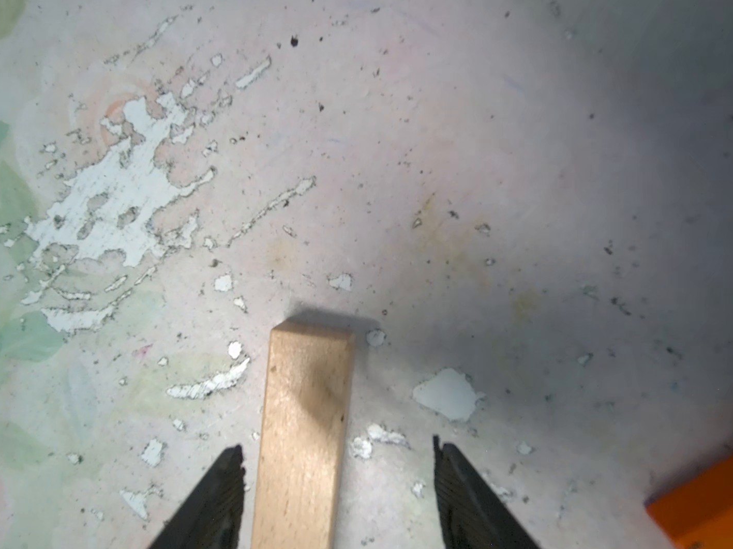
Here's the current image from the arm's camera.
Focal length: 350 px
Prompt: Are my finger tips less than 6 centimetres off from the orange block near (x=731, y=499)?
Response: no

